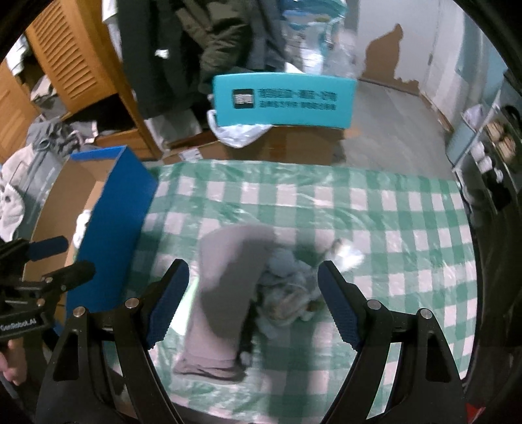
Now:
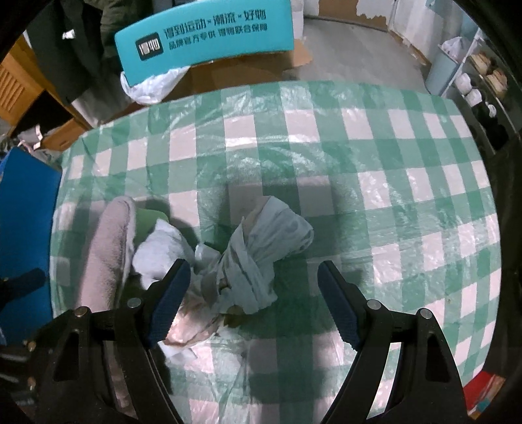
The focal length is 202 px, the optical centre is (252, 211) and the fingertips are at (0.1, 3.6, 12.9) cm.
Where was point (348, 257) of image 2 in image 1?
[375, 277]
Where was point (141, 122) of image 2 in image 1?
[254, 171]
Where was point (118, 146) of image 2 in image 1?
[232, 182]
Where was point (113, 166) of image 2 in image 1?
[227, 196]
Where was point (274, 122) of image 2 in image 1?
[344, 194]
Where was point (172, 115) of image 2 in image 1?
[278, 173]
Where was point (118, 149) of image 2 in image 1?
[232, 184]
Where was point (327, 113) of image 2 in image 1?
[373, 192]
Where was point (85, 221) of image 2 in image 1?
[196, 231]
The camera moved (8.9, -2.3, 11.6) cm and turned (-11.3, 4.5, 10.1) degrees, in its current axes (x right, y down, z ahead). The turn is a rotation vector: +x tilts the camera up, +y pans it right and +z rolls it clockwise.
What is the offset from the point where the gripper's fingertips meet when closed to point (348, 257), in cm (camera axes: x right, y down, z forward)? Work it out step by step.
Match in image 1: (375, 277)
Lens distortion: too large to triangulate
Depth ≈ 15.2 cm
Right of the camera ≈ 8.0 cm
Down from the camera ≈ 3.9 cm
From the fingertips = (right, down, depth) - fingertips = (8.0, 3.9, 15.2) - (0.1, 3.6, 12.9) = (7.9, 0.3, 2.3) cm
Between the fingers? no
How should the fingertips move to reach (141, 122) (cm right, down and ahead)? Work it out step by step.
Match in image 1: (254, 171)
Lens distortion: too large to triangulate
Depth ≈ 19.1 cm
Right of the camera ≈ -12.8 cm
Down from the camera ≈ -10.2 cm
From the fingertips = (right, down, depth) - fingertips = (-12.8, -10.2, 19.1) - (0.1, 3.6, 12.9) = (-12.9, -13.8, 6.2) cm
Between the fingers? no
